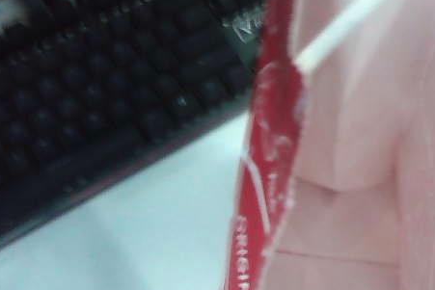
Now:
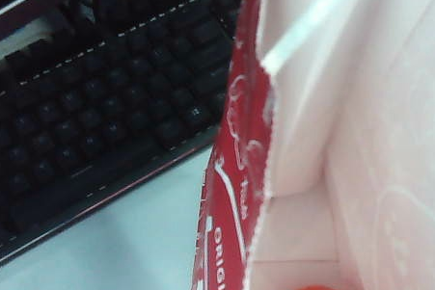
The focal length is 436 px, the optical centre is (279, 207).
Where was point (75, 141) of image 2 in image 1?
[53, 131]
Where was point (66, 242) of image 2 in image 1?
[43, 239]
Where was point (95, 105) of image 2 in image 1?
[74, 93]
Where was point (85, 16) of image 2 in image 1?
[65, 0]
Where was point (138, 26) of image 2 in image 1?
[122, 11]
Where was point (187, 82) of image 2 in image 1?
[174, 70]
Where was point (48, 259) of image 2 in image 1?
[24, 257]
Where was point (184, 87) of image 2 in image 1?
[171, 75]
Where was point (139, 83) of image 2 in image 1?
[122, 70]
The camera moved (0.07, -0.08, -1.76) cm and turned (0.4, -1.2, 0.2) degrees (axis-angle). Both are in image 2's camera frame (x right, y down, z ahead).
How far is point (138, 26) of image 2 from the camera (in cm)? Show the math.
Same point in image 1: (122, 11)
Lens distortion: small
Without the rotation = (122, 11) rotated by (-0.4, 1.2, -0.2) degrees = (132, 17)
Shift in y = 17 − 26 = -9 px, too small to triangulate
Depth by eye ≈ 37.3 cm
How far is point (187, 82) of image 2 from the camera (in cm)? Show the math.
Same point in image 1: (174, 70)
Lens distortion: small
Without the rotation = (174, 70) rotated by (-0.4, 1.2, -0.2) degrees = (183, 74)
Shift in y = 74 − 82 = -8 px, too small to triangulate
Depth by eye ≈ 36.2 cm
